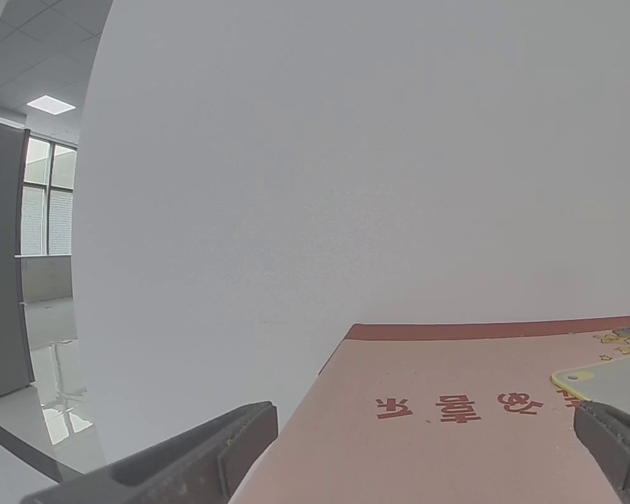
The spot at (166, 427) has a depth from the camera of 33.3 inches.
Along the camera's viewing axis, the spot at (242, 329) is 30.0 inches out.
From where the picture was taken, the spot at (350, 234) is about 27.1 inches away.
Straight-line distance, the spot at (350, 234) to the spot at (166, 427): 28.9 inches.
